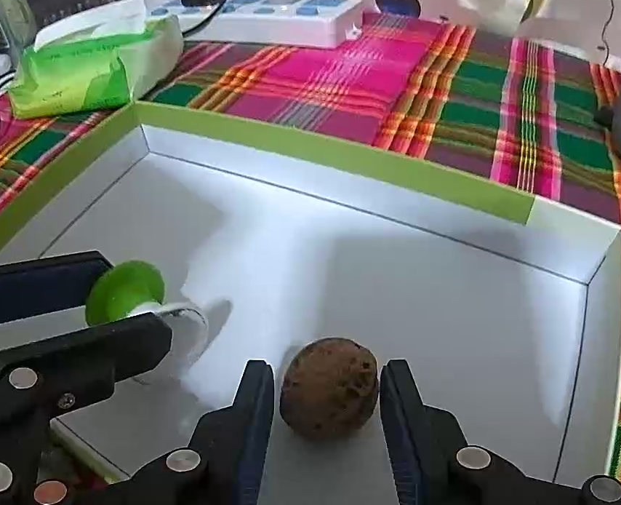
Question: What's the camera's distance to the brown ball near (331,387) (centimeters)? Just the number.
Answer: 11.7

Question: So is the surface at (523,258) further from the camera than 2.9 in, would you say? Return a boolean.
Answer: true

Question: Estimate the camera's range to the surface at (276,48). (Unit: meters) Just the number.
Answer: 0.344

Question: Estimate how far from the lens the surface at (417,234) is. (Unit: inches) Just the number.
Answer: 7.3

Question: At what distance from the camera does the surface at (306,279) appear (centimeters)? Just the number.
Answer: 17.5

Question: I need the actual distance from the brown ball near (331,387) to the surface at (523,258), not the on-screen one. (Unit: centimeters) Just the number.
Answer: 10.2

